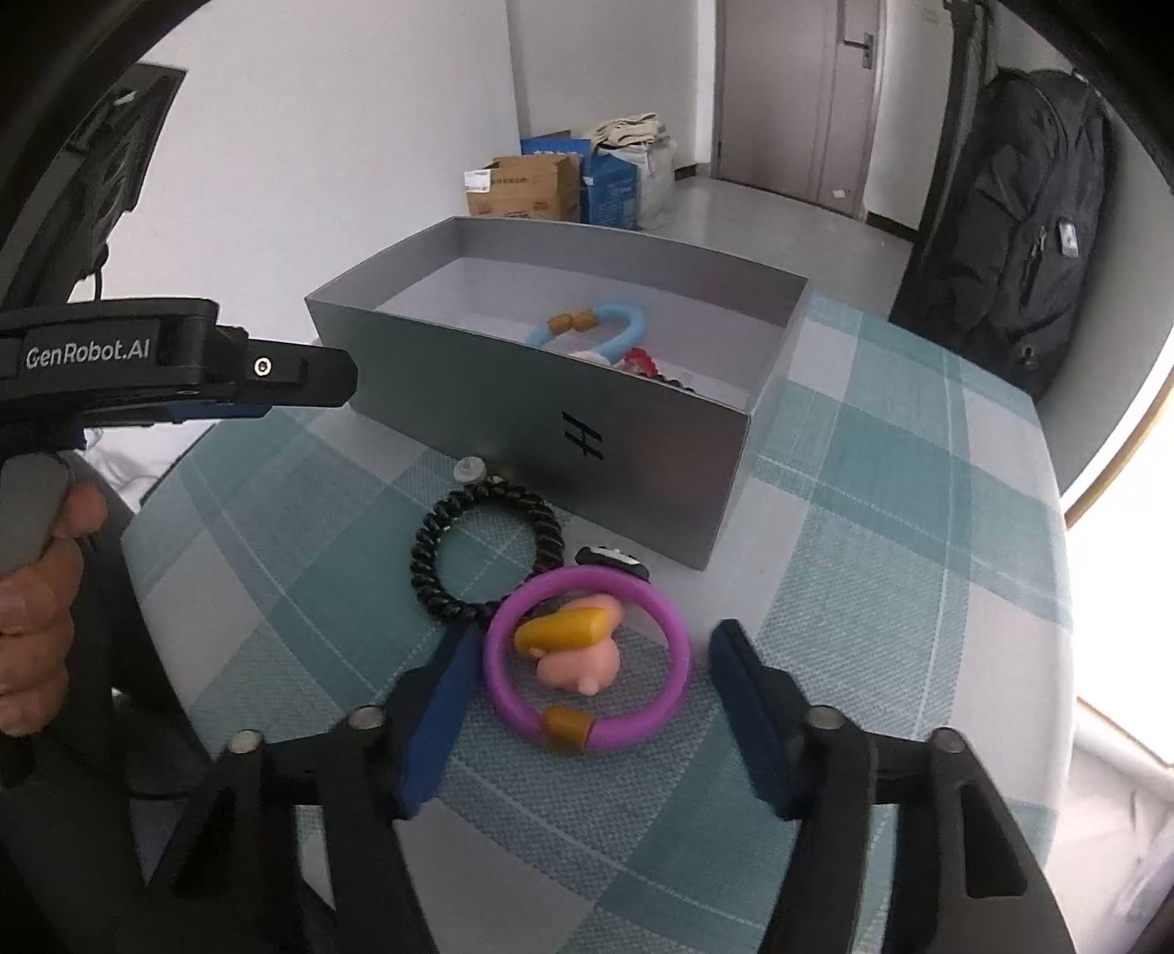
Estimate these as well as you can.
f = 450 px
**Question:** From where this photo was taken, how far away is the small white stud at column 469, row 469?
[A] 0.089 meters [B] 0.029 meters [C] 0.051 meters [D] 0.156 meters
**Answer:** [D]

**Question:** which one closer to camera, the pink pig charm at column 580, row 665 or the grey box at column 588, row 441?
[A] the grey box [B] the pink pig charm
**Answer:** [B]

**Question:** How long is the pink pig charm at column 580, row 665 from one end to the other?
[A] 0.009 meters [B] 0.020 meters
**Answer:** [B]

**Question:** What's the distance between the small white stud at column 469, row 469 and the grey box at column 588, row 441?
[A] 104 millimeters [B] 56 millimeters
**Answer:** [B]

